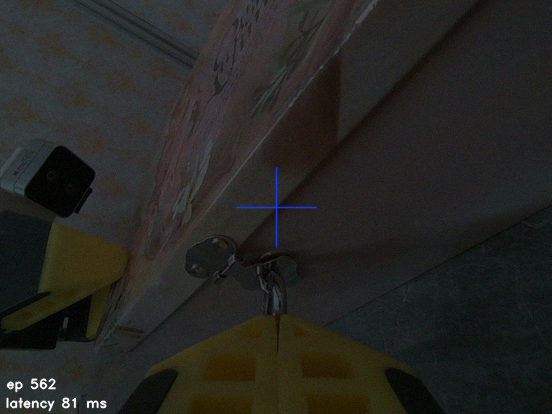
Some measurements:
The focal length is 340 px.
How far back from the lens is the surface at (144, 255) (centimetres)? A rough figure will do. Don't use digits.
Fourteen centimetres

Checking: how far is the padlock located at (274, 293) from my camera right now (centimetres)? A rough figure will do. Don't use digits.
Ten centimetres

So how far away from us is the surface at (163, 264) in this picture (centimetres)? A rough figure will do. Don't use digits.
Eleven centimetres

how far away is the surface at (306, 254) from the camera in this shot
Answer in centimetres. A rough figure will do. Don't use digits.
Eleven centimetres

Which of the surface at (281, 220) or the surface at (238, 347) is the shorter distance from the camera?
The surface at (238, 347)

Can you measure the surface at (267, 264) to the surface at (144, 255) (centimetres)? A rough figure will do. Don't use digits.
Six centimetres

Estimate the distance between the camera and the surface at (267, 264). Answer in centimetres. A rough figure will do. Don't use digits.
Eleven centimetres

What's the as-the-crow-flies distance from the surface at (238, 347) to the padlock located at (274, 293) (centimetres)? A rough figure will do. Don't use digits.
Three centimetres

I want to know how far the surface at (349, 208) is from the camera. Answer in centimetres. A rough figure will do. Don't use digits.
Nine centimetres

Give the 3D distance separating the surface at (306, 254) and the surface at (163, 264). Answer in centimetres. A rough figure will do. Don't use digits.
Five centimetres

